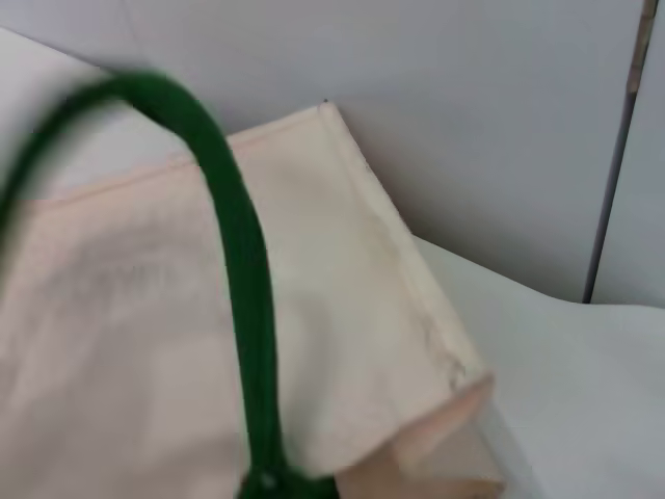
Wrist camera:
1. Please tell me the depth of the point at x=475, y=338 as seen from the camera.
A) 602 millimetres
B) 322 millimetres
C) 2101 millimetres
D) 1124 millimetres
B) 322 millimetres
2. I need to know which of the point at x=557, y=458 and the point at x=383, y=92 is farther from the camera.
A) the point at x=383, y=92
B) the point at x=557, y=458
A) the point at x=383, y=92
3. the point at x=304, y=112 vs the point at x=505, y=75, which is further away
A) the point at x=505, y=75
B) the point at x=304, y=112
B) the point at x=304, y=112
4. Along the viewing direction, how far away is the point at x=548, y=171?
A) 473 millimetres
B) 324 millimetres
B) 324 millimetres
